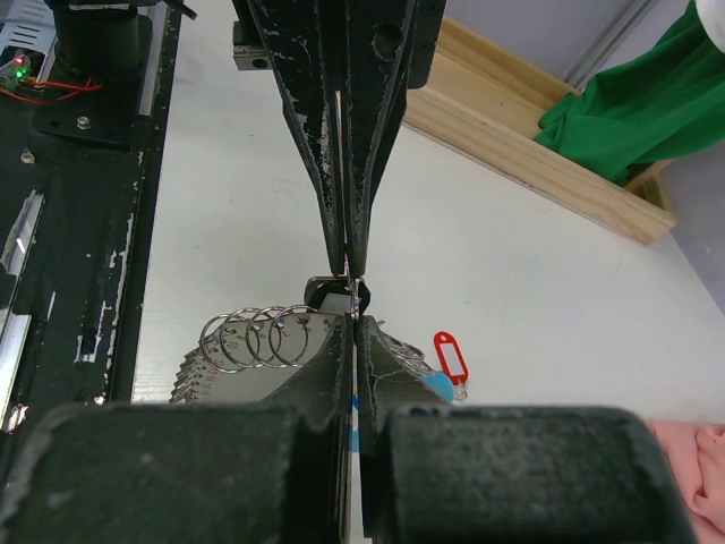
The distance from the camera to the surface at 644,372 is 18.1 inches.
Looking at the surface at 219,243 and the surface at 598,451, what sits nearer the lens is the surface at 598,451.
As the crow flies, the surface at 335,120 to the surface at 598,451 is 4.7 inches.
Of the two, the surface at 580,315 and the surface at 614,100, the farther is the surface at 614,100.
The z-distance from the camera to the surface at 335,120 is 5.2 inches.
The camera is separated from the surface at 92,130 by 14.2 inches.
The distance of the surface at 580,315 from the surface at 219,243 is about 14.8 inches.
